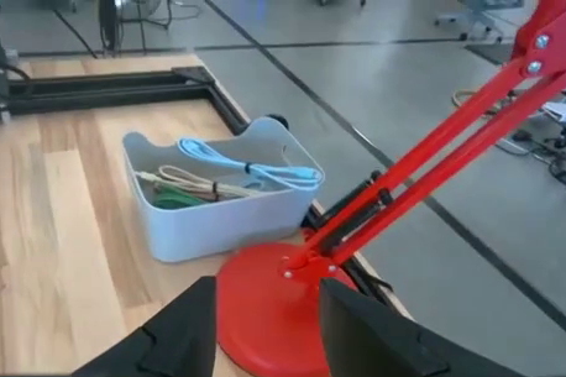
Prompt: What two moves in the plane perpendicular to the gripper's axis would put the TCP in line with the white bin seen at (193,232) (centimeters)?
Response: left 4.7 cm / down 9.0 cm

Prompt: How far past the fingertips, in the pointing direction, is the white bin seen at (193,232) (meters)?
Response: ~0.271 m

